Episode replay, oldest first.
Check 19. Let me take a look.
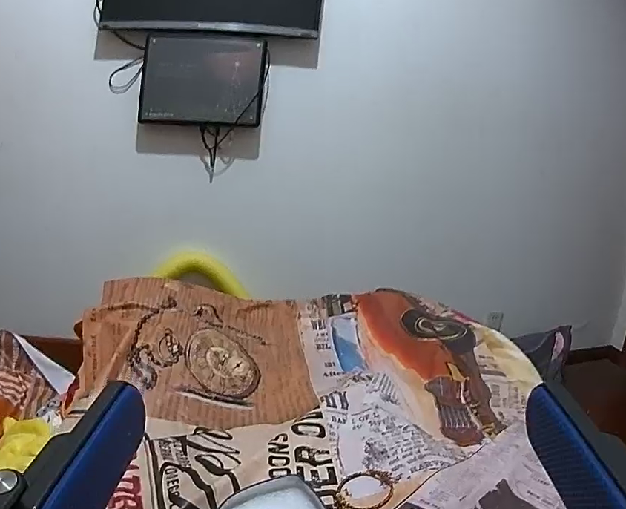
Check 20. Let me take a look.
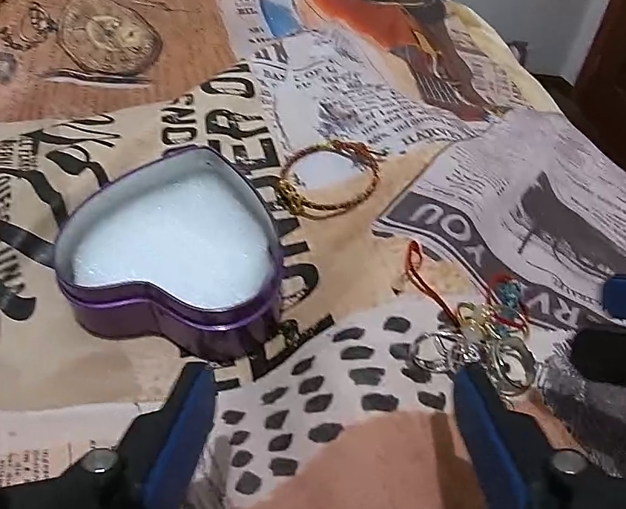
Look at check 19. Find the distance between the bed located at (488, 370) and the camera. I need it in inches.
30.0

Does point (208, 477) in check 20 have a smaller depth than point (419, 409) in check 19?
yes

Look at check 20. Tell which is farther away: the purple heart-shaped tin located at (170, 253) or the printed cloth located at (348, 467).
purple heart-shaped tin

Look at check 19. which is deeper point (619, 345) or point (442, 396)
point (619, 345)

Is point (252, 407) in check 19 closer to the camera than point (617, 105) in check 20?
yes

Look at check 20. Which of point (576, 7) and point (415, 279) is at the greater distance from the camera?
point (576, 7)

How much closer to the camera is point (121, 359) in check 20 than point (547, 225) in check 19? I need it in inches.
63.3

